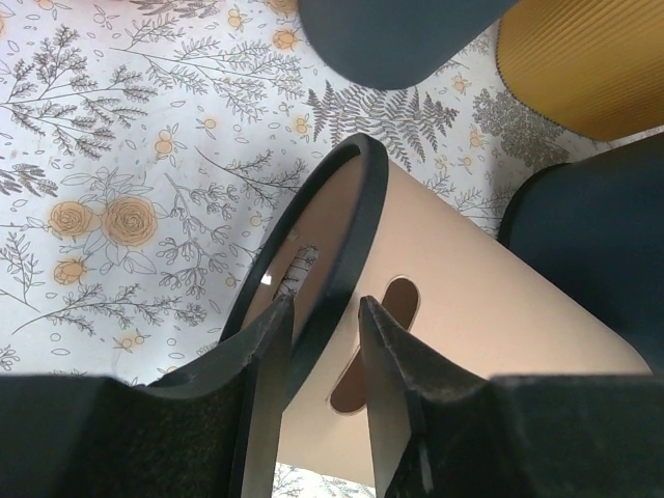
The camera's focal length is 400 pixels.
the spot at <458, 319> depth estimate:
18.0 centimetres
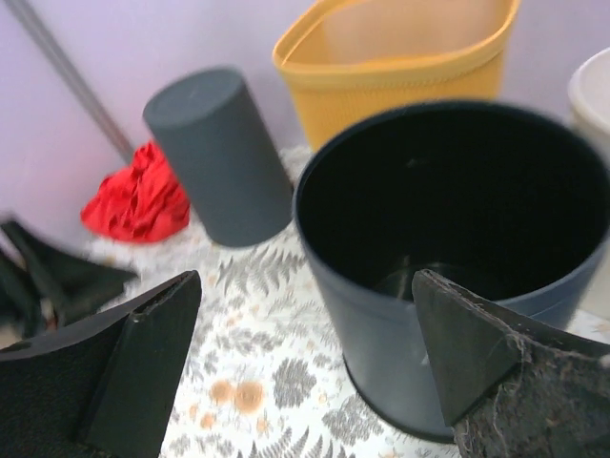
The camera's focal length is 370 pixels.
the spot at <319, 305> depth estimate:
53.5 centimetres
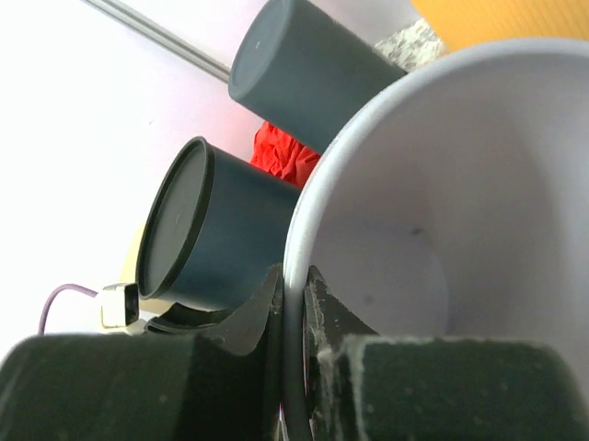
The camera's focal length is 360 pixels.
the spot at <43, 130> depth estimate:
70.5 centimetres
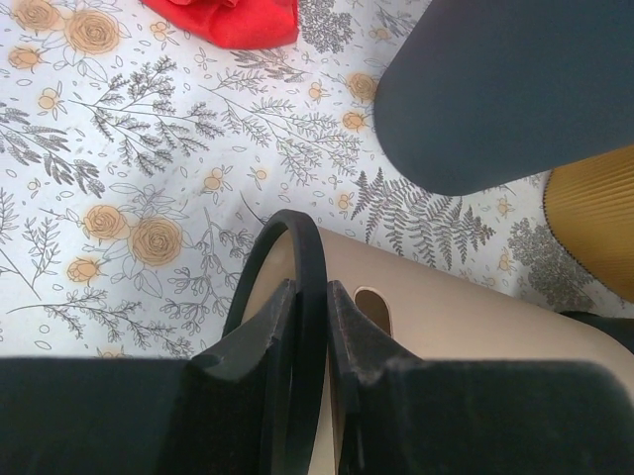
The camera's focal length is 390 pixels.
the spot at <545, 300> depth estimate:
40.2 centimetres
